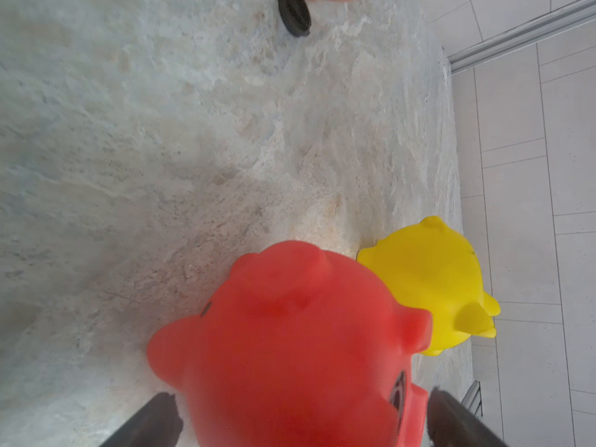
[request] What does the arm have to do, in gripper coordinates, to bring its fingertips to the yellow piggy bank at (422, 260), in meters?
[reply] right: 0.106 m; down: 0.054 m; forward: 0.165 m
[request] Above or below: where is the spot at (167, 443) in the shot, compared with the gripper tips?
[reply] below
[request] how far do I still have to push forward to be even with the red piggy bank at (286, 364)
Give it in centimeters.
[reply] 0.6 cm
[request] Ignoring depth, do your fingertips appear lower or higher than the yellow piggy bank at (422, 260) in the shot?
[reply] lower
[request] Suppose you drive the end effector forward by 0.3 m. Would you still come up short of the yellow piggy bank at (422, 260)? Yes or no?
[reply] no
